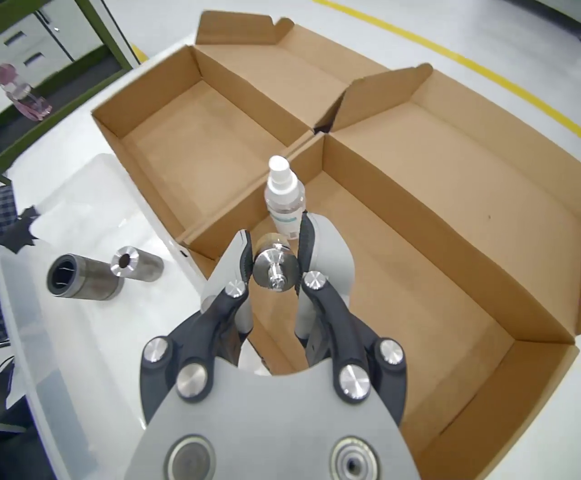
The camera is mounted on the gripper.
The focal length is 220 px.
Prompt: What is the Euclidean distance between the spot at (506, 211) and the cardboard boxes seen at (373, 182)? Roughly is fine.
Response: Roughly 153 mm.

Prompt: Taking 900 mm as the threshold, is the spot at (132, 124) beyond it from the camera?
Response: No.

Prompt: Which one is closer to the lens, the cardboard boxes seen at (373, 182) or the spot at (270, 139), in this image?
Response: The cardboard boxes seen at (373, 182).

